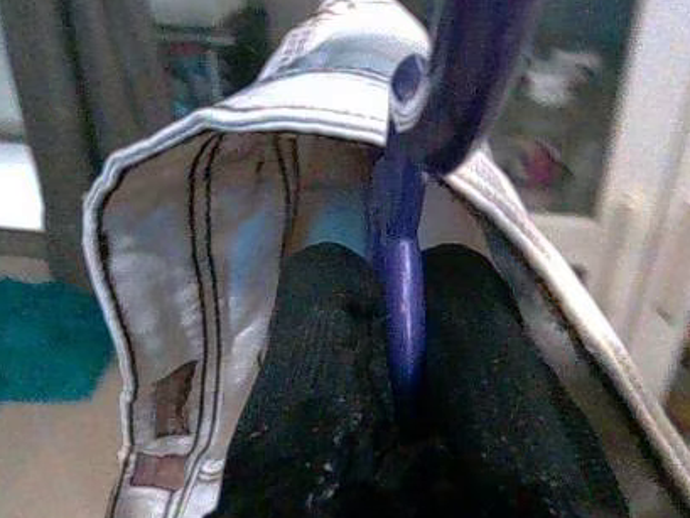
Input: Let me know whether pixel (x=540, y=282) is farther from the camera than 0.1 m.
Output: No.
